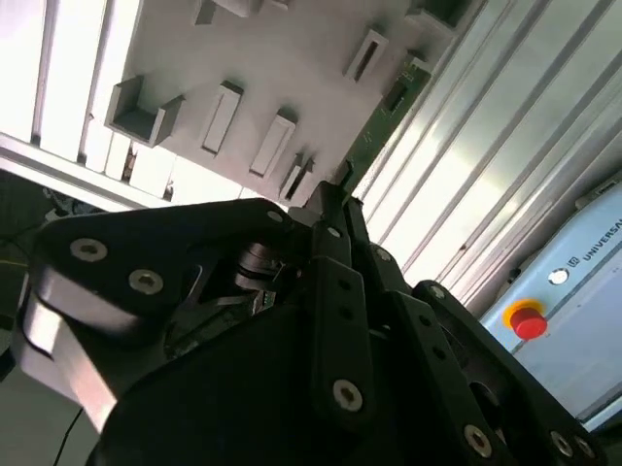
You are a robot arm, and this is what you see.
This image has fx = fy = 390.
Query: In this picture, how far from the camera is the ribbed metal table at pixel (467, 156)?
Result: Approximately 33.1cm
Query: Estimate how far from the lens the red button at pixel (528, 320) is.
Result: Approximately 34.7cm
Query: Say the depth of the grey holder at pixel (292, 67).
Result: Approximately 29.1cm
Query: If I'm looking through this camera, how far away is the surface at (277, 333)?
Result: Approximately 7.8cm
Query: How far off is the ram at pixel (388, 104) from whoever took this picture?
Result: Approximately 15.8cm
Query: Estimate depth: the surface at (271, 67).
Result: Approximately 29.1cm
